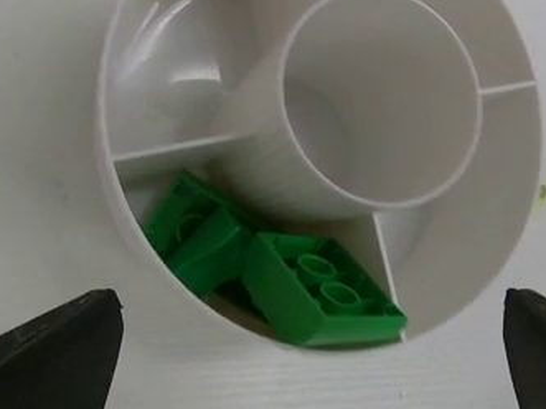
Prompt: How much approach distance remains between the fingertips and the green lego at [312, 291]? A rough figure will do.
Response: Roughly 3 centimeters.

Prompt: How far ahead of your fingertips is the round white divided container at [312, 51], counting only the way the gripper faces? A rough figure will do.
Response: Roughly 10 centimeters.

